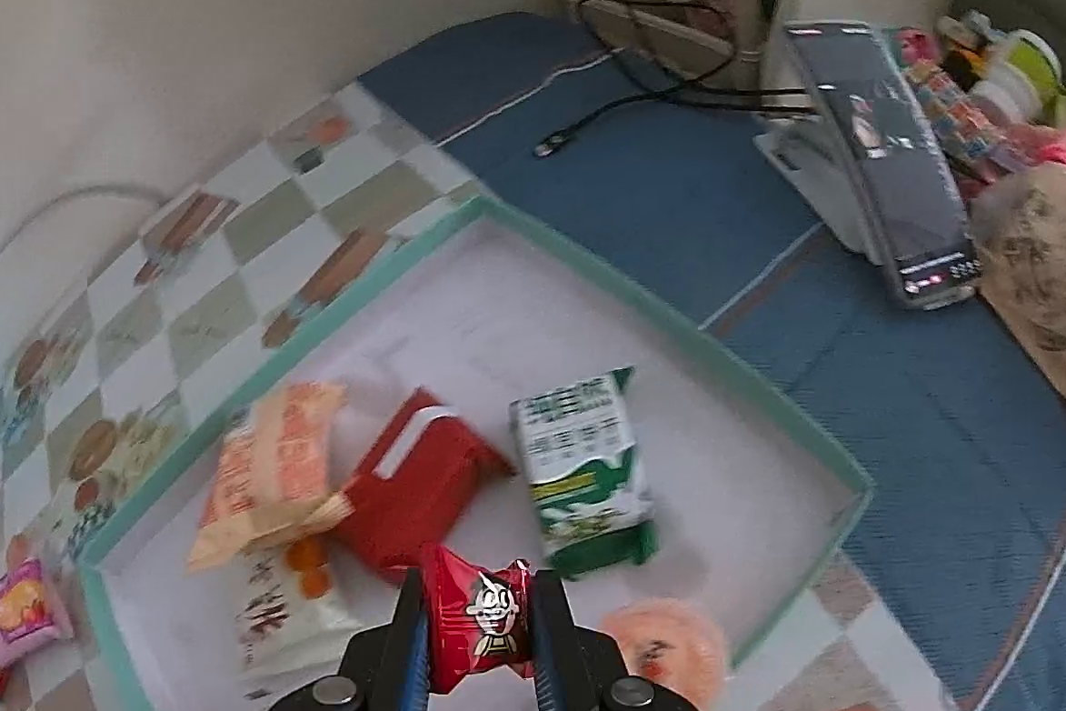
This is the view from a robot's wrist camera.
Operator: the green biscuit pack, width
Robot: 4.1 cm
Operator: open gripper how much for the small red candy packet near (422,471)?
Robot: 4.4 cm
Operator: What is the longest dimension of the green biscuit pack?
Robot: 6.9 cm
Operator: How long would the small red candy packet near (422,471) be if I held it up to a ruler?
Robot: 6.5 cm
